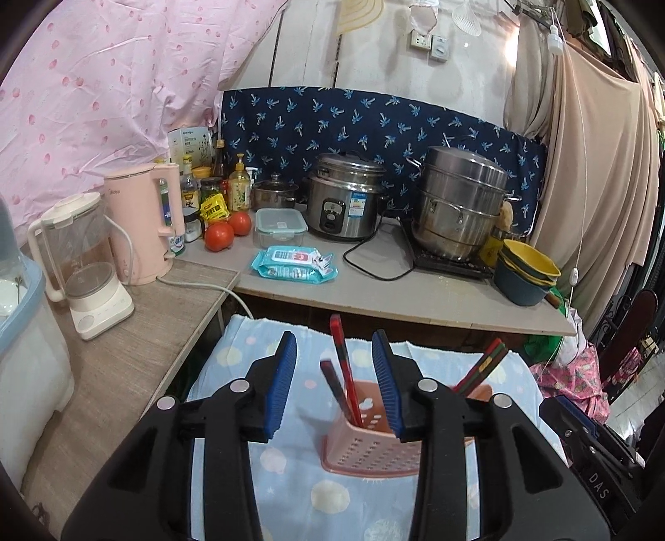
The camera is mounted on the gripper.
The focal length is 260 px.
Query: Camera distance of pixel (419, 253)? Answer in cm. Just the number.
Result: 74.0
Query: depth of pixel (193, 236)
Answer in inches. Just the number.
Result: 27.1
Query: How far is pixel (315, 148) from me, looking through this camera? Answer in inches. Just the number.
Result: 37.2
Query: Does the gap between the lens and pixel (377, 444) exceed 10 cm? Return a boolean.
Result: true
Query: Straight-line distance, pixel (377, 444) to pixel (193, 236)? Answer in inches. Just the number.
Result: 28.4
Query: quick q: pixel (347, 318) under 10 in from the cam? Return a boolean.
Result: false
